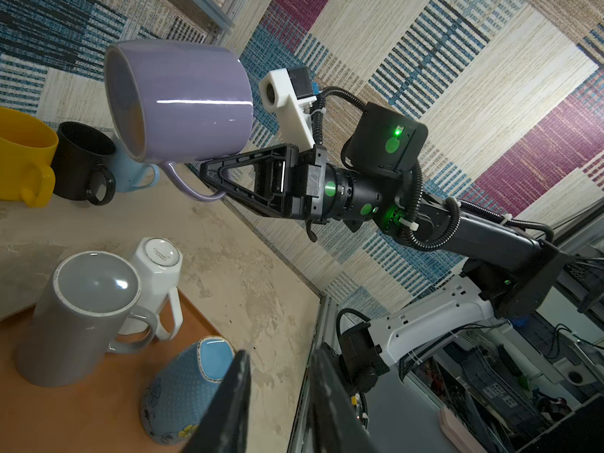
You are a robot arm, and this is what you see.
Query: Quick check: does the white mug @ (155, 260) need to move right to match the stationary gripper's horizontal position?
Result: Yes
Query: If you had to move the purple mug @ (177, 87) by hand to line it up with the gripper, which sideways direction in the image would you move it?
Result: Right
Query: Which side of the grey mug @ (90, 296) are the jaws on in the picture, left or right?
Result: Right
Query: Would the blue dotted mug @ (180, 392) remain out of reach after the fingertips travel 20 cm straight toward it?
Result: Yes
